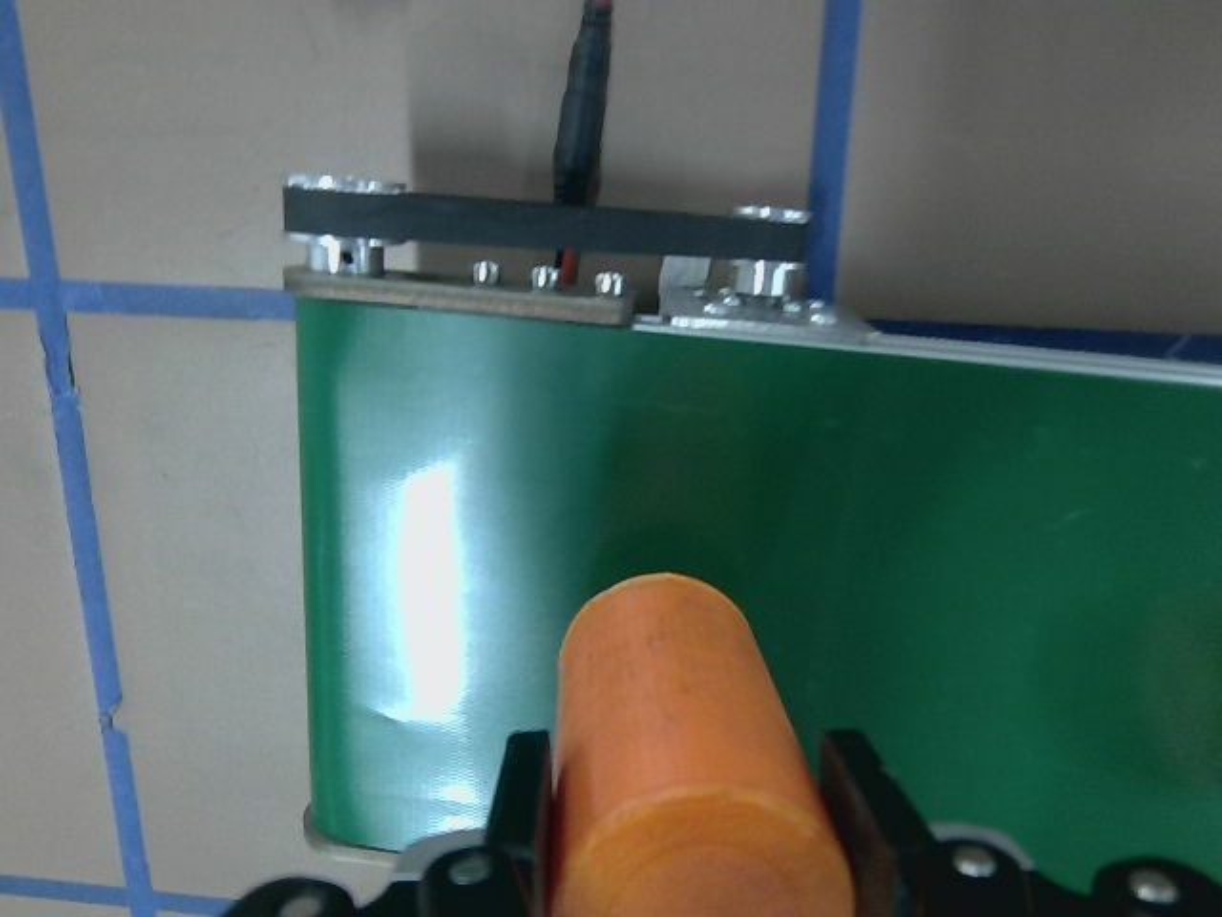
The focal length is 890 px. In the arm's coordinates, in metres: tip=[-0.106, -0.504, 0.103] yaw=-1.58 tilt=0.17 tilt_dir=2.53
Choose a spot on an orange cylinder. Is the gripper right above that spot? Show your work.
Orange cylinder: at (690, 807)
Going straight down, the gripper lands at: (684, 779)
Error right in the picture: about 0.002 m
Error up in the picture: about 0.015 m, after correcting for the viewing angle (in raw pixels, the point is below the landing spot)
Picture right, in the arm's axes = (cos(yaw), sin(yaw)) = (cos(-1.58), sin(-1.58)) = (-0.009, -1.000)
Picture up, in the arm's axes = (-sin(yaw), cos(yaw)) = (1.000, -0.009)
Move = error right * picture right + error up * picture up = 0.002 * (-0.009, -1.000) + 0.015 * (1.000, -0.009) = (0.015, -0.002) m
Target = tip + move = (-0.106, -0.504) + (0.015, -0.002) = (-0.091, -0.506) m
Length of the move = sqrt(0.015^2 + (-0.002)^2) = 0.015 m
Lined up (within 0.02 m)? 0.015 < 0.02, so yes
